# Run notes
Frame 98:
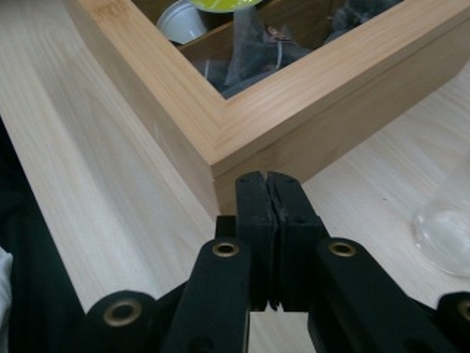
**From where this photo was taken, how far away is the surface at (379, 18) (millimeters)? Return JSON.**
{"result_mm": 164}

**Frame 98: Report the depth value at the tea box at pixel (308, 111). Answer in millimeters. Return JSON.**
{"result_mm": 142}

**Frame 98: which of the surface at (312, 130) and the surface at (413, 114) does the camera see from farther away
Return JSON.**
{"result": "surface at (413, 114)"}

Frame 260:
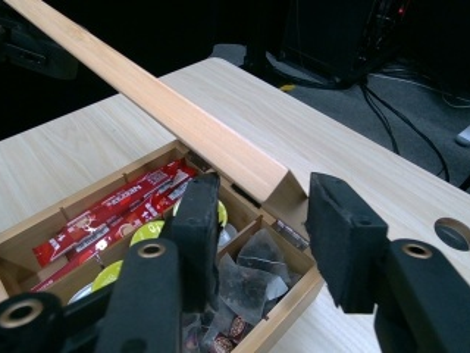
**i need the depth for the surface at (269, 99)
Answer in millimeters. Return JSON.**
{"result_mm": 592}

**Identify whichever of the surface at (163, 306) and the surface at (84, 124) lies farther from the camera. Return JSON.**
{"result": "surface at (84, 124)"}

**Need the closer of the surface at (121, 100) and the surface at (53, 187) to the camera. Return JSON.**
{"result": "surface at (53, 187)"}

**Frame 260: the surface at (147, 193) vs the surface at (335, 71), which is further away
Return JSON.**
{"result": "surface at (335, 71)"}

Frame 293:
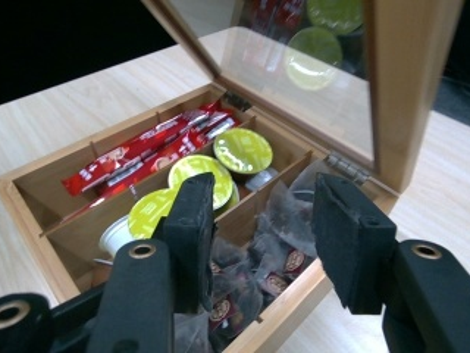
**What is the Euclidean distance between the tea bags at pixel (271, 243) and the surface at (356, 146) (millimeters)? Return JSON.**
{"result_mm": 100}

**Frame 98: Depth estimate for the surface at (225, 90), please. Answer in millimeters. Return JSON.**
{"result_mm": 178}

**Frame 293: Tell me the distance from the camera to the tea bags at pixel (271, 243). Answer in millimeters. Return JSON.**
{"result_mm": 249}

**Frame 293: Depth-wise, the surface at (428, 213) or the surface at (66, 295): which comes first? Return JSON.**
{"result": "surface at (66, 295)"}

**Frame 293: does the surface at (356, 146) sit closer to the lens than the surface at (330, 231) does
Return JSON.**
{"result": false}

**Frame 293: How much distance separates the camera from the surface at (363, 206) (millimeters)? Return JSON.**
{"result_mm": 78}

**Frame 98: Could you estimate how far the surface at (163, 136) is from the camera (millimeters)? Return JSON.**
{"result_mm": 186}

